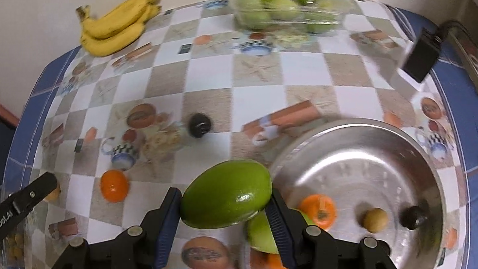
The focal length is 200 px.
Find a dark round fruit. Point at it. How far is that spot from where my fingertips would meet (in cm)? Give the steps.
Where the fingertips would meet: at (223, 196), depth ≈ 12.9 cm
Dark round fruit: at (200, 125), depth ≈ 22.0 cm
Forward = object depth − fingertip depth = 22.0 − 12.9 = 9.1 cm
Right of the fingertips ≈ -2.4 cm
Down from the fingertips ≈ -5.3 cm
Total distance = √(forward² + right² + down²) = √(9.1² + (-2.4)² + (-5.3)²) = 10.8 cm
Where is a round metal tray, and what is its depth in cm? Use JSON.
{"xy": [364, 151], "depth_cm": 18.0}
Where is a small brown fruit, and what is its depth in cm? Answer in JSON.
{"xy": [375, 220], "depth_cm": 14.0}
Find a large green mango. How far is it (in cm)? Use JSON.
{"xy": [226, 194], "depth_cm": 9.6}
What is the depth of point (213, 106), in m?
0.25
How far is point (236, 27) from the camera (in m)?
0.30
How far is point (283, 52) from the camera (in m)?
0.26
